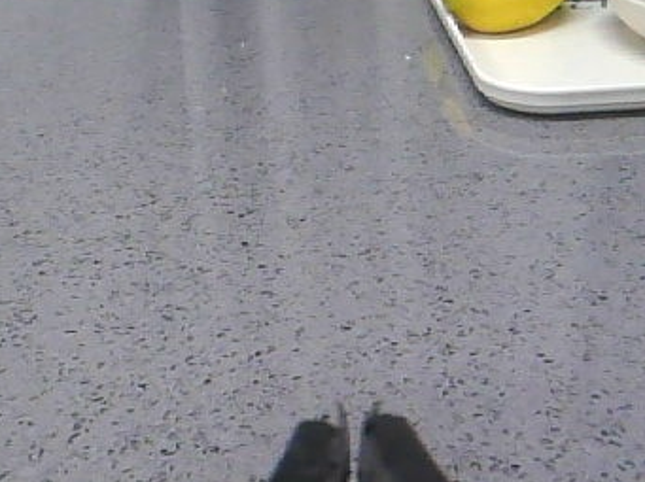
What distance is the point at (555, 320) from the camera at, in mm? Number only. 258
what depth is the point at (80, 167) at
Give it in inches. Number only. 15
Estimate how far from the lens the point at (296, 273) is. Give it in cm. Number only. 29
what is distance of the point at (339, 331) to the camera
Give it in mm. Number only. 262
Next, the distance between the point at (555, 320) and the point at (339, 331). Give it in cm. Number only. 6
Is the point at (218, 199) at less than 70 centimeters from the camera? yes
